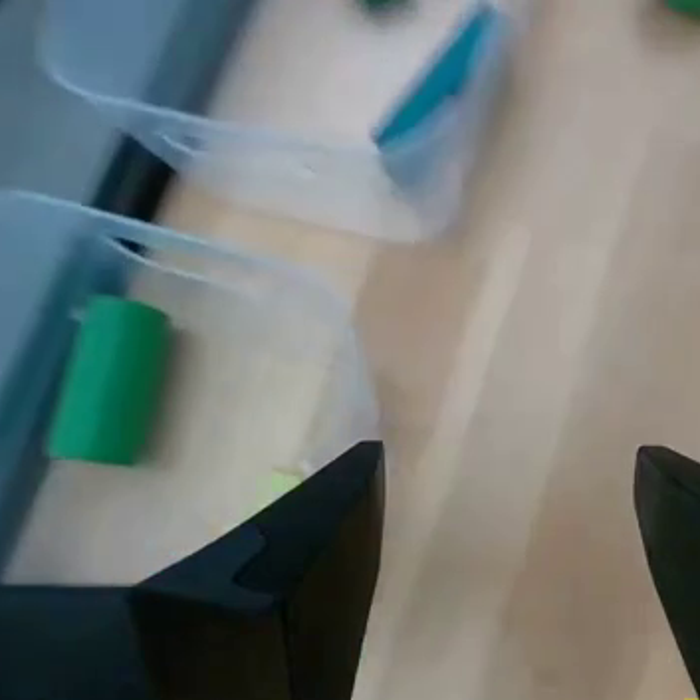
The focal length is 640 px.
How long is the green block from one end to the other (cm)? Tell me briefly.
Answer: 6.1 centimetres.
